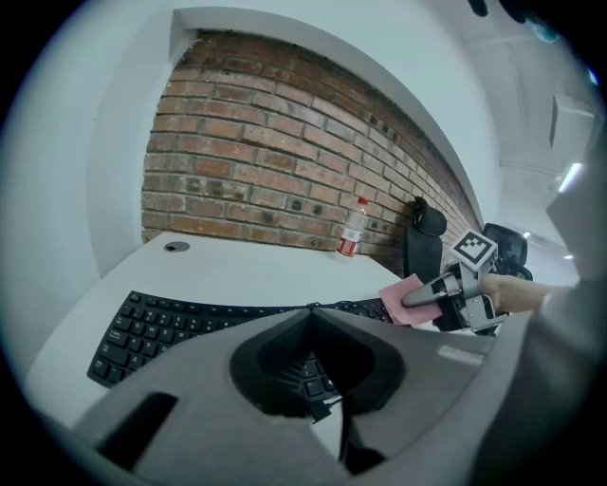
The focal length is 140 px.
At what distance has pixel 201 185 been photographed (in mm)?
345

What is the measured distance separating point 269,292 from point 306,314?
180 mm

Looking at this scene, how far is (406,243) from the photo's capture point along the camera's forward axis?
0.509 meters

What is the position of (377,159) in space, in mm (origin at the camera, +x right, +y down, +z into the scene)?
(286, -337, 506)

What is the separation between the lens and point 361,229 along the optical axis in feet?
1.462

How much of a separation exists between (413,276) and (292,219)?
38.1 centimetres

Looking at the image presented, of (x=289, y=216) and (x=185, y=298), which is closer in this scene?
(x=185, y=298)

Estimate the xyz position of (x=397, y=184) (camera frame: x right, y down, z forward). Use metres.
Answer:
(0.421, -0.271, 0.582)

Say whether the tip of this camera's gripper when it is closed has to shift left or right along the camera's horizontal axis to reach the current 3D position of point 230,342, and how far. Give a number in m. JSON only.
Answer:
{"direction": "left", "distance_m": 0.044}

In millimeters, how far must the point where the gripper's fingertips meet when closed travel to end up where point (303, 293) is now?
181

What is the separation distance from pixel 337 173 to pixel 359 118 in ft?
0.800

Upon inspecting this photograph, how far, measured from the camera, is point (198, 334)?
0.116m

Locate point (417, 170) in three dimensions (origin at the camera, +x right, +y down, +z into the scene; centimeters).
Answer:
(57.7, -37.9, 59.9)

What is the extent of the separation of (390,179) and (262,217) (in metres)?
0.561

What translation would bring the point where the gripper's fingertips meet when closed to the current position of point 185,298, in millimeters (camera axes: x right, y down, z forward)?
(-204, 36, 70)

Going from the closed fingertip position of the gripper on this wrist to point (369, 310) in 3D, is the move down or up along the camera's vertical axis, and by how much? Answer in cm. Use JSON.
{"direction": "down", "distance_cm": 6.9}

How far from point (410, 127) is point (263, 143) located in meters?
0.693

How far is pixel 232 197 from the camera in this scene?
0.390 meters

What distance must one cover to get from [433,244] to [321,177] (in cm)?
68.7

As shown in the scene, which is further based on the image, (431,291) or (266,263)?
(266,263)

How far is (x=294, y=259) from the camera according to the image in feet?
1.384

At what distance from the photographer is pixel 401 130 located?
1.603 ft

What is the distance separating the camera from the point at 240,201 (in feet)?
1.317

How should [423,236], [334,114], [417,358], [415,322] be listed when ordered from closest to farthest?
[417,358] < [415,322] < [334,114] < [423,236]

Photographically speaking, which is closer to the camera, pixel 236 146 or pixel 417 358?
pixel 417 358

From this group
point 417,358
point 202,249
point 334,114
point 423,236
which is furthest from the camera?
point 423,236

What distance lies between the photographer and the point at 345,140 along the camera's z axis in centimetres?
43.7
